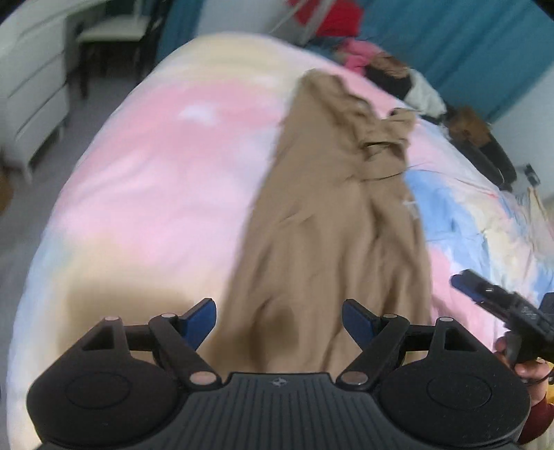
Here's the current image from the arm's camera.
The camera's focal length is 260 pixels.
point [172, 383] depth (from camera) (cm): 6
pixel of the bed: [145, 180]
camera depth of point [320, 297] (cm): 22
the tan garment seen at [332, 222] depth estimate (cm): 26
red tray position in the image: not in frame
